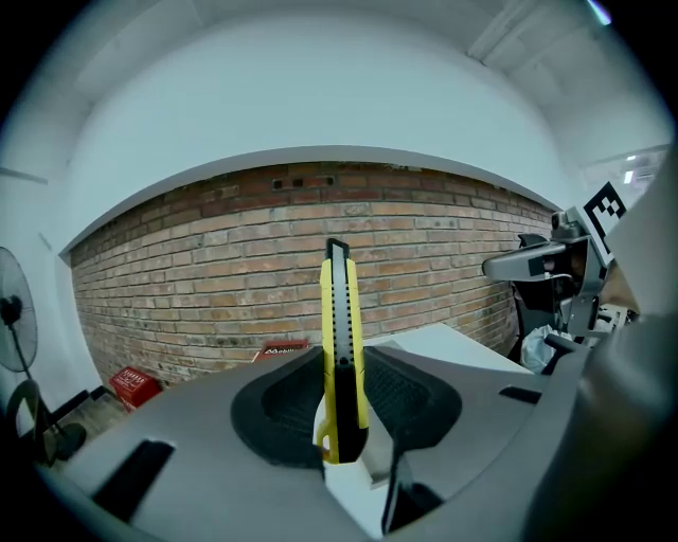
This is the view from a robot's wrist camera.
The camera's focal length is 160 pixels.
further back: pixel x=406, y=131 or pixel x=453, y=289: Pixel x=453, y=289
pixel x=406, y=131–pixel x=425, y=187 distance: 248 mm
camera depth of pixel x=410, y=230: 590 mm
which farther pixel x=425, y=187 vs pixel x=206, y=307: Pixel x=425, y=187
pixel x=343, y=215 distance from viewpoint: 554 mm
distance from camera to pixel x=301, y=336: 561 mm
